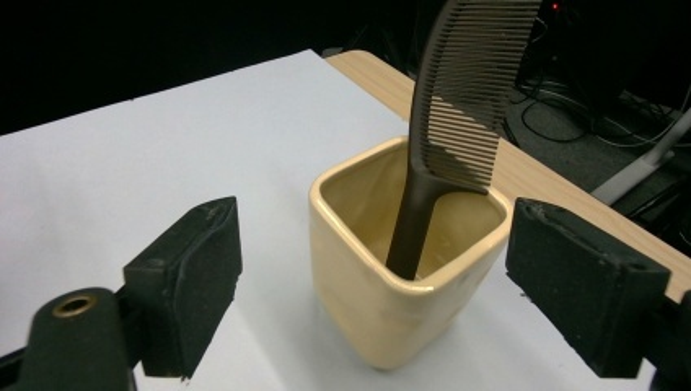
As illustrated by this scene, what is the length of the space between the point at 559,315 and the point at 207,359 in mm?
216

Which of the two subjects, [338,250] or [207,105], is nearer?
[338,250]

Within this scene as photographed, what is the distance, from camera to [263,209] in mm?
311

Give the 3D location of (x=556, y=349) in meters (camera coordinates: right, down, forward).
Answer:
(0.142, 0.104, 0.236)

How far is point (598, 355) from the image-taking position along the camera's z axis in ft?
0.220

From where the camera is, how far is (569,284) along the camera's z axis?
0.241 feet

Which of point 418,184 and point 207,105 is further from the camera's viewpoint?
point 207,105

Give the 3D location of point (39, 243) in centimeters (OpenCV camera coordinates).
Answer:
(-24.1, 3.9, 27.8)

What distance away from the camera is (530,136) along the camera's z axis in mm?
1481

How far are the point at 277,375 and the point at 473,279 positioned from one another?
13.5cm

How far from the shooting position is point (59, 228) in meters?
0.288

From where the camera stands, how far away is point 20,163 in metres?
0.335

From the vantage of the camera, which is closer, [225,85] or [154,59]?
[225,85]

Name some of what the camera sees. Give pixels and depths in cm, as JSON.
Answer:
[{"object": "comb", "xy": [455, 123], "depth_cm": 17.3}, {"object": "cream cup", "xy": [391, 300], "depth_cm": 15.0}]

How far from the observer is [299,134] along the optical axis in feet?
1.257

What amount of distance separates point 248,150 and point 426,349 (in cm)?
24.7

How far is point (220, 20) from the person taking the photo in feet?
2.682

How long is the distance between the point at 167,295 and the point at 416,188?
0.478ft
